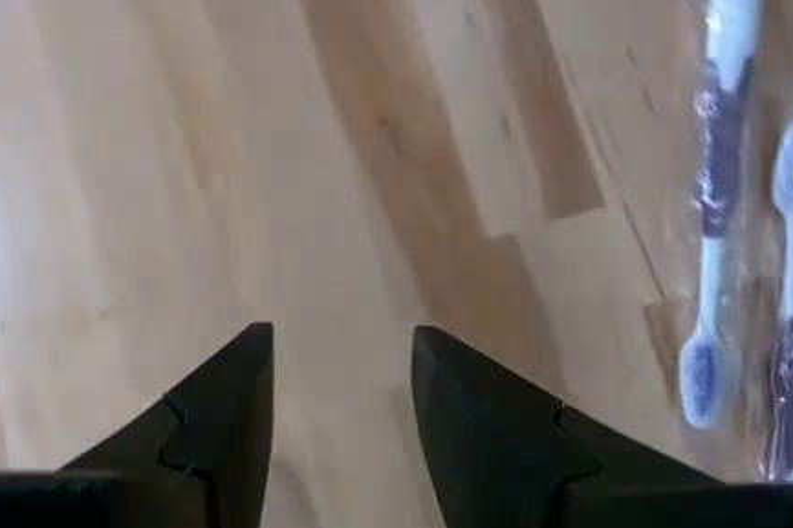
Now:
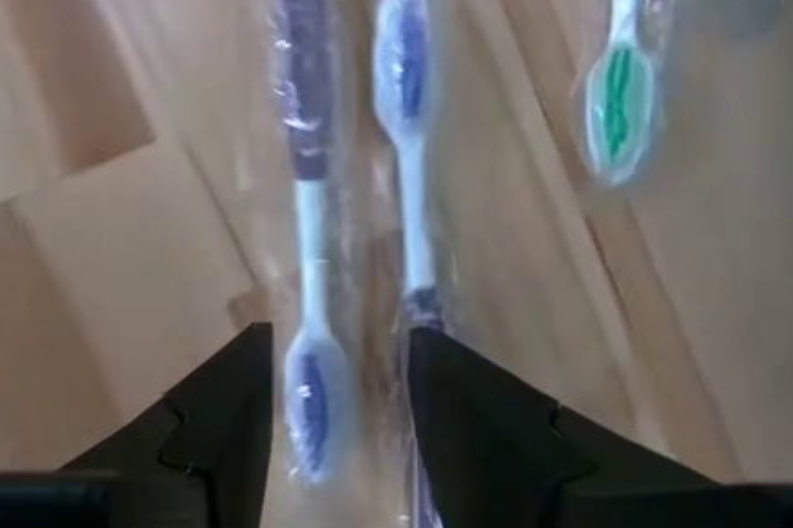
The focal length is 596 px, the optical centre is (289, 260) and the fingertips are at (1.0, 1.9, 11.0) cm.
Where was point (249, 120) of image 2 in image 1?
[674, 197]
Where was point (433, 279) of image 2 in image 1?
out of view
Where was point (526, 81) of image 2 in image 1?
out of view
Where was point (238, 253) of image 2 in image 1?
[653, 279]
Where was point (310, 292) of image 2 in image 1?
[705, 308]
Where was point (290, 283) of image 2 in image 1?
[690, 301]
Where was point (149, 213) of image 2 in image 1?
[596, 249]
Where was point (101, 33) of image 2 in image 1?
[578, 139]
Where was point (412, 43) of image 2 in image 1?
out of view
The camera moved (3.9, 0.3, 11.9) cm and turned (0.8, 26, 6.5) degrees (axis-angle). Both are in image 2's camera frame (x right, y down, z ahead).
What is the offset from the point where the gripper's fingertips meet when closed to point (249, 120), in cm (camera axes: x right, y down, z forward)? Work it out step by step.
In image 1: (674, 197)
Lens distortion: small
Without the rotation = (674, 197) rotated by (-0.8, -26, -6.5) degrees = (354, 192)
Shift in x = 354 - 249 = 105 px
Pixels from centre = 354 - 289 = 65 px
Depth = (focal length * move right - pixels from centre * move ahead) / shift = (596 * 3.9 - 65 * 11.9) / 105 = (2324.4 - 773.5) / 105 = 1550.9 / 105 = 14.8 cm
Right of the camera = (x - centre x) * depth / focal length = (249 - 289) * 14.8 / 596 = -1.0 cm
Down from the camera = (y - centre y) * depth / focal length = (120 - 260) * 14.8 / 596 = -3.5 cm
Offset = (right, down, depth) - fingertips = (-1.0, -3.5, 14.8) - (1.0, 1.9, 11.0) = (-2.0, -5.4, 3.8) cm
Would the fingertips close on that exact spot? no
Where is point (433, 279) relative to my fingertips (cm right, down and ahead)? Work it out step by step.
In image 1: out of view, so can't triangulate
Estimated depth: about 14.8 cm
Right of the camera = (x - centre x) * depth / focal length = (433 - 289) * 14.8 / 596 = 3.6 cm
Down from the camera = (y - centre y) * depth / focal length = (279 - 260) * 14.8 / 596 = 0.5 cm
Offset = (right, down, depth) - fingertips = (3.6, 0.5, 14.8) - (1.0, 1.9, 11.0) = (2.6, -1.4, 3.8) cm
Would the fingertips close on that exact spot? no
